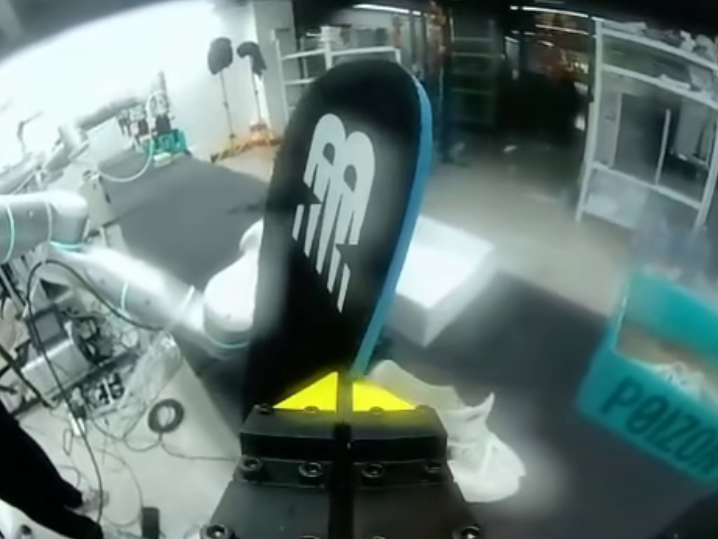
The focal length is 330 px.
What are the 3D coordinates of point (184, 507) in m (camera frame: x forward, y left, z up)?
(0.911, 0.674, -0.953)

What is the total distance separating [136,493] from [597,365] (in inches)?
64.68

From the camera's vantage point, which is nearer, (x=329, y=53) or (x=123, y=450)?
(x=123, y=450)

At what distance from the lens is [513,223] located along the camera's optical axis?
8.223ft

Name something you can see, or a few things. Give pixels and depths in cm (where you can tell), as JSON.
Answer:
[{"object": "shoe", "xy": [471, 422], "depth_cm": 38.4}, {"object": "insole", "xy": [329, 220]}]

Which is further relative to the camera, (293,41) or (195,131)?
(293,41)

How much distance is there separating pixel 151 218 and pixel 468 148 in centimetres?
408.6

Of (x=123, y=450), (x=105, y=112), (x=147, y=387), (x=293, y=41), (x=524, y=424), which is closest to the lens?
(x=524, y=424)

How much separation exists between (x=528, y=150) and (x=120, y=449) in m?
5.208

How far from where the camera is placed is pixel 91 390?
130.5cm

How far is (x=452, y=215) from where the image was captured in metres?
2.674

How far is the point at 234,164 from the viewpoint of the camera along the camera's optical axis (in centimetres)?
419.4

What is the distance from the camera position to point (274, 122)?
470.0cm

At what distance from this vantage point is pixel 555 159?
11.658ft

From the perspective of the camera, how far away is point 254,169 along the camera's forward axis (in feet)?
12.832

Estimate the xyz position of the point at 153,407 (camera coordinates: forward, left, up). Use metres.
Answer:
(1.290, 1.002, -0.696)

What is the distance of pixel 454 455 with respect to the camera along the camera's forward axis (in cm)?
39.2

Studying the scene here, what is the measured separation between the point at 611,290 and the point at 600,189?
1.035 m
